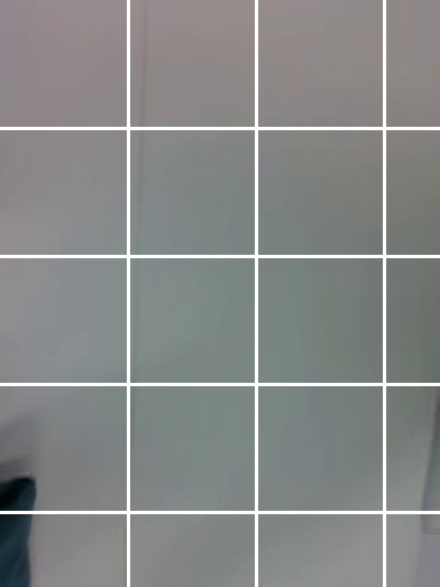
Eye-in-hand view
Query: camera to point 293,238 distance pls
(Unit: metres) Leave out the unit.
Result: 0.444
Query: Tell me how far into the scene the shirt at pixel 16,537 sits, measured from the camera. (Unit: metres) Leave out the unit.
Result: 0.299
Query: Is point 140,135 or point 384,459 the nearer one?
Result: point 140,135
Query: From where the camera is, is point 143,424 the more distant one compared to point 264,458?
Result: no
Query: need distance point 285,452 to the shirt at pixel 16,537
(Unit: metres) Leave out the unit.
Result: 0.259
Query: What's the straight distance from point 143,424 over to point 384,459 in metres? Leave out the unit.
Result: 0.411
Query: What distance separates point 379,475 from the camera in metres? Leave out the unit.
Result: 0.665
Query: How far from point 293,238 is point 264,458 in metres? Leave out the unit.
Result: 0.186
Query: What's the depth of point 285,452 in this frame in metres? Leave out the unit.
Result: 0.496
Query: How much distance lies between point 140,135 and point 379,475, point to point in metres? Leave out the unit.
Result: 0.518
